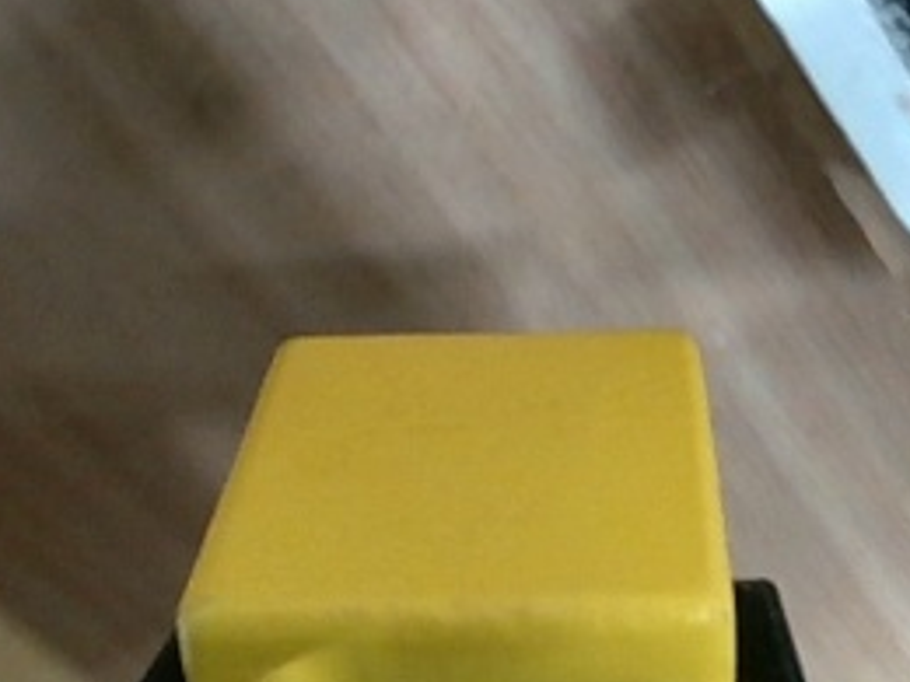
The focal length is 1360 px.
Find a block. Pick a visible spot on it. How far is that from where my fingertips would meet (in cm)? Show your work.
Where the fingertips would meet: at (486, 645), depth ≈ 16.4 cm
Block: at (453, 617), depth ≈ 12.1 cm
Ahead = object depth - fingertip depth = 12.1 - 16.4 = -4.3 cm
Right of the fingertips ≈ 0.0 cm
Down from the fingertips ≈ -1.8 cm
Total distance = √(ahead² + right² + down²) = √((-4.3)² + 0.0² + (-1.8)²) = 4.7 cm
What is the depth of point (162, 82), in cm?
23.2
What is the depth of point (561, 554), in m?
0.127
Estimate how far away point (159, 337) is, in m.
0.260
